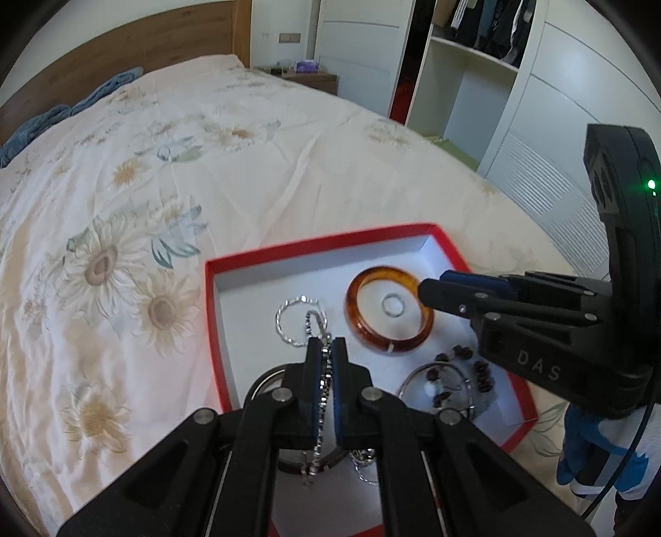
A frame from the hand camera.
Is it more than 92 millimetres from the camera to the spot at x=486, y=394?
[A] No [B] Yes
[B]
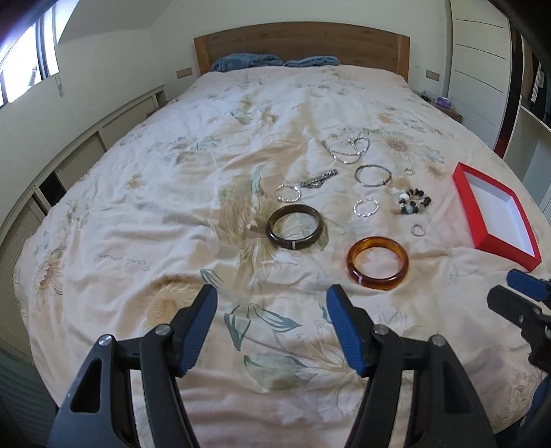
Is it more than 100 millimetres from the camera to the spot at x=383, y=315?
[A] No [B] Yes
[B]
